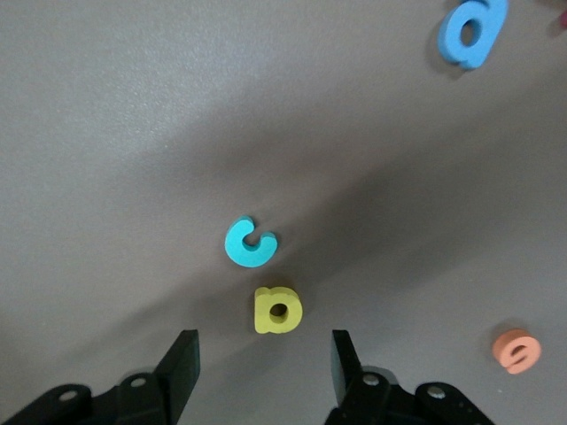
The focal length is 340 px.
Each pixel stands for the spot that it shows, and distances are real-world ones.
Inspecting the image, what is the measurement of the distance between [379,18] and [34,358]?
0.784 feet

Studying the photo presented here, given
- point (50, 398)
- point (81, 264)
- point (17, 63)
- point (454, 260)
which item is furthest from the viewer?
point (454, 260)

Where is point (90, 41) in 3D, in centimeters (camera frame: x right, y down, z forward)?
(-8.1, -7.3, 14.2)

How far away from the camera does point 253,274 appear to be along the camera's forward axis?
178mm

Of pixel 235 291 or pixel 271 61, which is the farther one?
pixel 235 291

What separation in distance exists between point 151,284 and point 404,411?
0.422ft

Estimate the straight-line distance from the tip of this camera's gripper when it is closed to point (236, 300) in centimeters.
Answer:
2.9

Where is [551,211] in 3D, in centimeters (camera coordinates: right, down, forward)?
(14.5, -0.3, 18.6)

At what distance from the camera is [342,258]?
18.1 centimetres

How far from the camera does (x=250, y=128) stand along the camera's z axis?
0.158 m

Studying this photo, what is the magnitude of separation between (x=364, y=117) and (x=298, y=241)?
0.069 meters

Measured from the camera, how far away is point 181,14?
0.468 feet

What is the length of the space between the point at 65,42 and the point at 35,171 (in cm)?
5.8

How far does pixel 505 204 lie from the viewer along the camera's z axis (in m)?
0.182

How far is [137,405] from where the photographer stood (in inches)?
3.86

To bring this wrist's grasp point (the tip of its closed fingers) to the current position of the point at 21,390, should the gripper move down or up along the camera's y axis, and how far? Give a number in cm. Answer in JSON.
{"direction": "down", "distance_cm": 3.1}

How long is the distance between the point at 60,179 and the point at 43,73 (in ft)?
0.148

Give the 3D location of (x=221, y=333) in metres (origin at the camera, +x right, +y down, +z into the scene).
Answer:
(-0.035, 0.064, 0.186)

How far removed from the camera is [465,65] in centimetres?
15.5

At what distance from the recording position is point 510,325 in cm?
20.5

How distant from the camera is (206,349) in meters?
0.188

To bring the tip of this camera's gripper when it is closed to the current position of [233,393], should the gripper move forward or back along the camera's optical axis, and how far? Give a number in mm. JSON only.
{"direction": "forward", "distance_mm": 33}

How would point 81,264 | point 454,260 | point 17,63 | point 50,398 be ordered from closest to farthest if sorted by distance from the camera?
point 50,398
point 17,63
point 81,264
point 454,260

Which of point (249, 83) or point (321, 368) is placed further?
point (321, 368)

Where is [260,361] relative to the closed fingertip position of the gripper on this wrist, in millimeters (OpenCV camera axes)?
(-4, 20, 29)

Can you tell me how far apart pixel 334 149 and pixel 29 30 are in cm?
13.7

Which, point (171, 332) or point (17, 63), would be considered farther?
point (171, 332)
